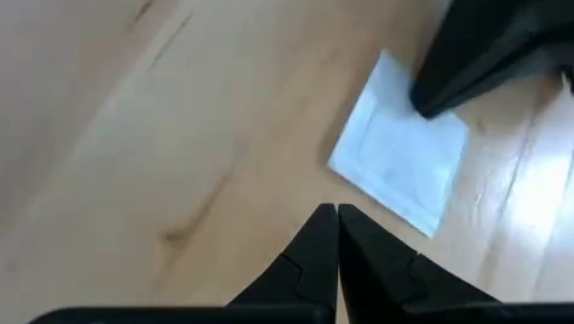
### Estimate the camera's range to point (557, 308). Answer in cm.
3.4

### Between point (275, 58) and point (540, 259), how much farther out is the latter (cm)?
5.5

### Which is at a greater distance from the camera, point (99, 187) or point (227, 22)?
point (227, 22)

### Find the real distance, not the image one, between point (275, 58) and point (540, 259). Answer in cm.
17.7

